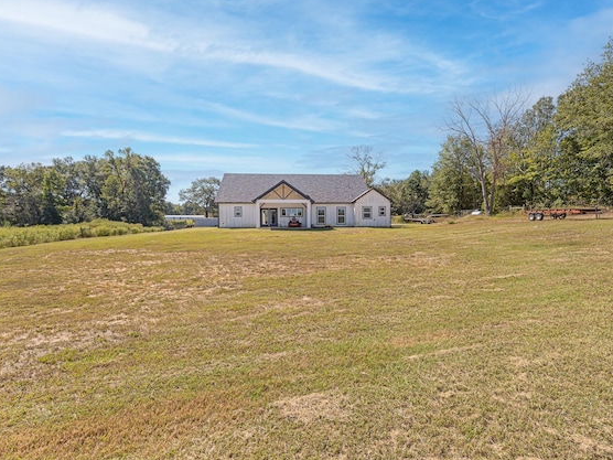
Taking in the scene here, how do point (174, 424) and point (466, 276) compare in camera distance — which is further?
point (466, 276)

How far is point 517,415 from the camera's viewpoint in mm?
2783

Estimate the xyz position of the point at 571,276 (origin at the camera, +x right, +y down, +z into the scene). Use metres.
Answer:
(5.63, 0.98, 7.09)

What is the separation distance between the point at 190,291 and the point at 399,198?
44.3 metres

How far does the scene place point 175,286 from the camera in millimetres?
8029

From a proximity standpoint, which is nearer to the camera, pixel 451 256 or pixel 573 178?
pixel 451 256

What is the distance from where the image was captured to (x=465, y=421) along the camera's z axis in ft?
9.05

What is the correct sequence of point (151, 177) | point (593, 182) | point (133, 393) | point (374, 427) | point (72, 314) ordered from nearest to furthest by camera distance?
point (374, 427) → point (133, 393) → point (72, 314) → point (593, 182) → point (151, 177)

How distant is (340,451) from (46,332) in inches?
191

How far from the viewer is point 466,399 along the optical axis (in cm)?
306

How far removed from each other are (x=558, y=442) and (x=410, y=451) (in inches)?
43.0

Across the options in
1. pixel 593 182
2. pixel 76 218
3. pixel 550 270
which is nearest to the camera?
pixel 550 270

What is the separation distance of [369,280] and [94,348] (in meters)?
5.41

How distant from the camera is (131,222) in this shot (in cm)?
5308

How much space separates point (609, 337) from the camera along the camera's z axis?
13.4ft

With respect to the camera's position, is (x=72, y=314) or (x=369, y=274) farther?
(x=369, y=274)

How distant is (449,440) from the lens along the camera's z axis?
256 centimetres

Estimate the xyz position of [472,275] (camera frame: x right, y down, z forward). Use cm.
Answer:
(393, 107, 800)

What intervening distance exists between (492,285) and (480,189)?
40774mm

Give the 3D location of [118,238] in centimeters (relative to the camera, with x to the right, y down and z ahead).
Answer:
(-1227, 58, 2317)

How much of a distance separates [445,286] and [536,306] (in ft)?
6.20

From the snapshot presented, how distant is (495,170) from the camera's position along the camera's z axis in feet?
111

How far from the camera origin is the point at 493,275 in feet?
25.8
